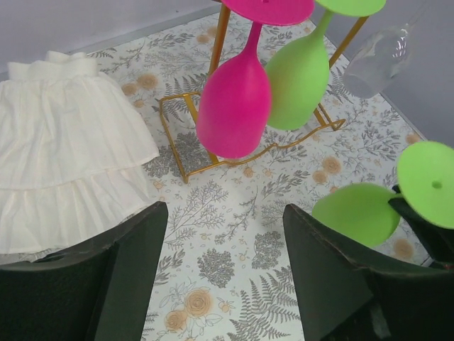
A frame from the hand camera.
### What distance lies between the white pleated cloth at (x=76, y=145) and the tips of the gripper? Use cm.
37.1

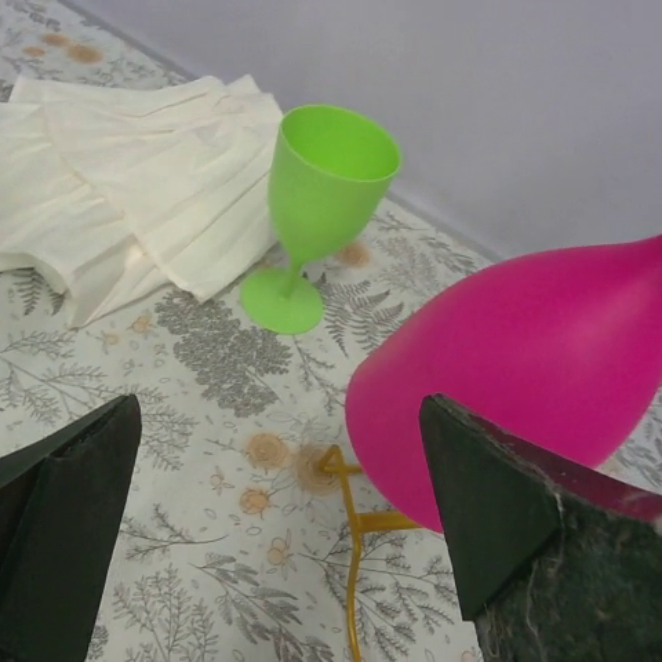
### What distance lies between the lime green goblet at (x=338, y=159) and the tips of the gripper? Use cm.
29.4

